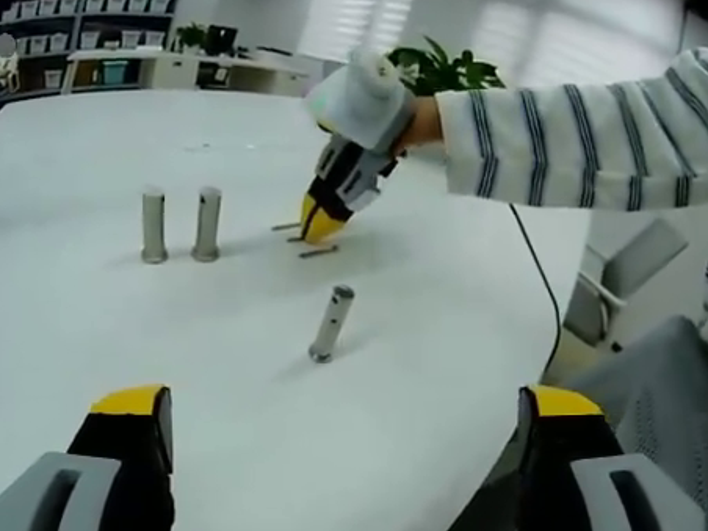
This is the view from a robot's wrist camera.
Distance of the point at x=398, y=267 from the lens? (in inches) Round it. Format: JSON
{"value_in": 15}

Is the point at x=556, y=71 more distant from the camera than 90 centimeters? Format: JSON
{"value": true}

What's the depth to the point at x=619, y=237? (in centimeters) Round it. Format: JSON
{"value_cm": 182}

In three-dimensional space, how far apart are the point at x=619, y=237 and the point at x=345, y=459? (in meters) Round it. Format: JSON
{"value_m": 2.54}

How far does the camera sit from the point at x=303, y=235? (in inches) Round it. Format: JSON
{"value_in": 14}

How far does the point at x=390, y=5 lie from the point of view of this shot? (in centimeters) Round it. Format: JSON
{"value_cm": 253}

